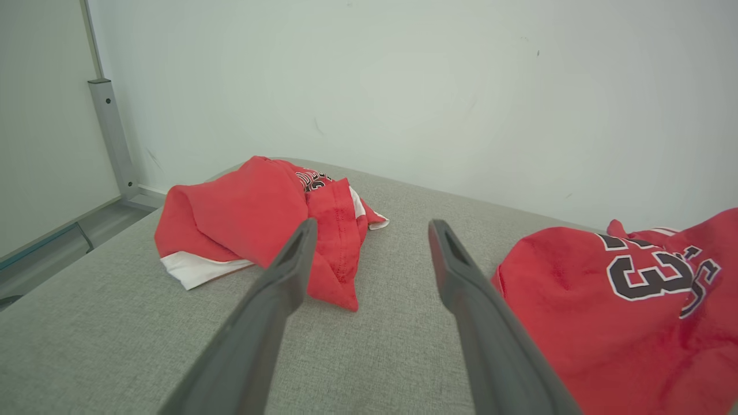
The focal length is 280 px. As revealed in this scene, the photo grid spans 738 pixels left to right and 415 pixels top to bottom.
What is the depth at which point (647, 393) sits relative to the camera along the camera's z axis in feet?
0.607

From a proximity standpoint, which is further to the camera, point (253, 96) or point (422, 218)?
point (253, 96)

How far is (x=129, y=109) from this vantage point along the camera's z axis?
684 mm

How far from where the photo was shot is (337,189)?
28.7 cm

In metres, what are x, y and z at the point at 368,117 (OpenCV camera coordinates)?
(0.003, -0.175, 0.590)

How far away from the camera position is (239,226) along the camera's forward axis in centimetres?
21.8

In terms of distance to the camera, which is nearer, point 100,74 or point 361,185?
point 361,185

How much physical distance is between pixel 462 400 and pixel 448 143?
48.8 centimetres

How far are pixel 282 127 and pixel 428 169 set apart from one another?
0.341m

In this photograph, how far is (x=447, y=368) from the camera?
0.193 m

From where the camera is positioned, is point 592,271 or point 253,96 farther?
point 253,96

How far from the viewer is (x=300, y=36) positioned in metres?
0.544

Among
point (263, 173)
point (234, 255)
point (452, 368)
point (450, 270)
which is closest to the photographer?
point (450, 270)

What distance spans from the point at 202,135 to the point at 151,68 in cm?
18.2

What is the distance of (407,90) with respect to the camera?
55.2cm

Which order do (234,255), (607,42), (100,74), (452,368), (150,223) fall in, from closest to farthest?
(452,368)
(234,255)
(150,223)
(607,42)
(100,74)

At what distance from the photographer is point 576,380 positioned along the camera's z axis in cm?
18.8

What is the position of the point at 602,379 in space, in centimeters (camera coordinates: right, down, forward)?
(17.0, 12.8, 19.1)

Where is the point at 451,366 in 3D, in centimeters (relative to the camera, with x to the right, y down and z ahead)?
(5.9, 11.6, 19.4)

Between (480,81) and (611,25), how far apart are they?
0.744ft

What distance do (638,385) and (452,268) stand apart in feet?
0.772

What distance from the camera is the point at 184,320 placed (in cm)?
19.9

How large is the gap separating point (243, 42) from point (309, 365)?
24.34 inches
